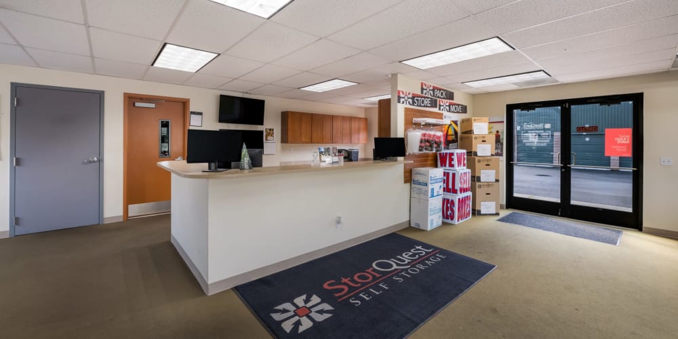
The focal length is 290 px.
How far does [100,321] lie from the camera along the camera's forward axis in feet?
7.37

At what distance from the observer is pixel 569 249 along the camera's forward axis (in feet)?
12.7

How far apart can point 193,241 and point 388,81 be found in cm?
393

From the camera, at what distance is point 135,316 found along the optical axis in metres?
2.32

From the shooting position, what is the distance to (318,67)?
4258mm

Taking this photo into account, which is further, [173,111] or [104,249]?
[173,111]

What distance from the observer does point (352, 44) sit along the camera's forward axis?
329 cm

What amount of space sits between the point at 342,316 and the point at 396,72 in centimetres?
359

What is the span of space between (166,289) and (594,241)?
5.53 m

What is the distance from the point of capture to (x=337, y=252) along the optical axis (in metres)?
3.64

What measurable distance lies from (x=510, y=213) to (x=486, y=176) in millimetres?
967

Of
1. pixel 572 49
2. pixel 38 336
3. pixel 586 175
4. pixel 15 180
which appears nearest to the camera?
pixel 38 336

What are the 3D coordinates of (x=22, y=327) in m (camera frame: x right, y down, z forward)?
(-2.34, 1.17, 2.15)

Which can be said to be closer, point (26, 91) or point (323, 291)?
point (323, 291)

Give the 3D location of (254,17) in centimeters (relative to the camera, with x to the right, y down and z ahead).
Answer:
(-76, -137, 263)

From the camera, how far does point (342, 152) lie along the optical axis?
4629 mm

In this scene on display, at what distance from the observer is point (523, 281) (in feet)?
9.67

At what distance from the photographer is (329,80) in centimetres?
509

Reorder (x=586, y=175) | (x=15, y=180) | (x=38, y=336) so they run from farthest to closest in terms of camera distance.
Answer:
(x=586, y=175) → (x=15, y=180) → (x=38, y=336)

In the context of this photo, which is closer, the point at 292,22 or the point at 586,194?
the point at 292,22

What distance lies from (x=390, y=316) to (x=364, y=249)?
1.45 meters

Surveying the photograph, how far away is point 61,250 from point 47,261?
0.38 meters

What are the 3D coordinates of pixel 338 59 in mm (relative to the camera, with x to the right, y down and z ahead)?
(-4, -1456, 3850)
